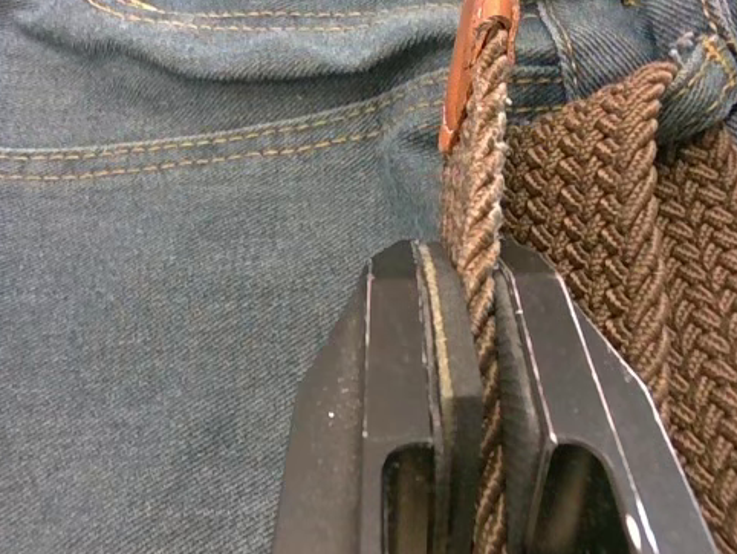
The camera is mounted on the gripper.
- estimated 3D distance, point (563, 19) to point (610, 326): 6 centimetres
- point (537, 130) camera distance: 10 centimetres
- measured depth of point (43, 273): 12 centimetres
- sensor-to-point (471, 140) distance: 8 centimetres
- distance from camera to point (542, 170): 10 centimetres
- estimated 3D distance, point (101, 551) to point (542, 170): 9 centimetres
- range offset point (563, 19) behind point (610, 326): 3 centimetres
